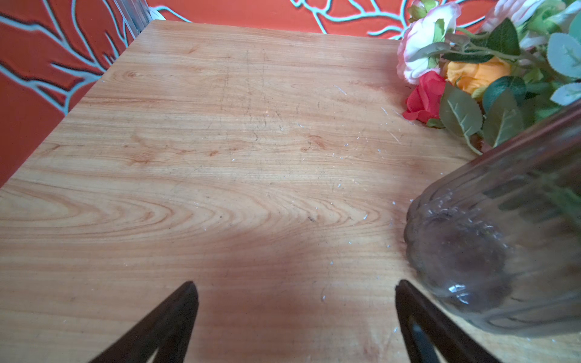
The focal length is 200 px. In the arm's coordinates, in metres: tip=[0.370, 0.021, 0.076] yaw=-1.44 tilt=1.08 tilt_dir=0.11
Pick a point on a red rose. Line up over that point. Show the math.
Red rose: pixel (422, 102)
Going straight down, the gripper lands at: (290, 305)
Offset right in the picture ≈ 0.154 m
Offset up in the picture ≈ 0.188 m
Picture right, in the arm's axes = (cos(yaw), sin(yaw)) = (cos(-1.44), sin(-1.44)) = (0.130, -0.991)
Picture up, in the arm's axes = (-sin(yaw), cos(yaw)) = (0.991, 0.130)
Move = offset right × picture right + offset up × picture up = 0.154 × (0.130, -0.991) + 0.188 × (0.991, 0.130) = (0.206, -0.128) m
Goal = tip + move = (0.370, 0.021) + (0.206, -0.128) = (0.576, -0.107) m
Distance to move = √(0.206² + (-0.128)²) = 0.243 m
Lined up to begin with (within 0.02 m)? 0.243 ≥ 0.02, so no
